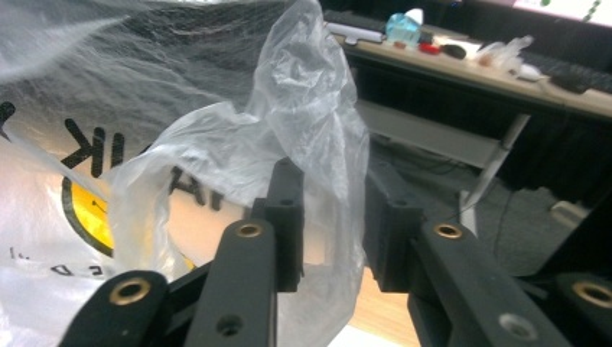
**Question:** Report the depth value at the point at (505, 168). [metres]
**Answer:** 1.74 metres.

**Question:** If I'm looking through this camera, how far away is the point at (544, 20), in metres?
**Answer:** 1.13 metres.

**Question:** I'm trying to figure out how much farther back the point at (546, 193) is than the point at (472, 15). Any idea, in metres?
**Answer:** 0.61 metres.

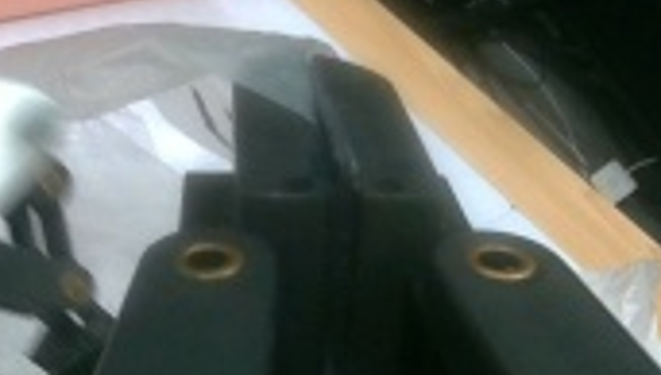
**Question:** Report the depth value at the point at (438, 17). [metres]
**Answer:** 1.87 metres.

**Question:** If I'm looking through this camera, how far away is the point at (36, 32), in metres?
**Answer:** 0.38 metres.

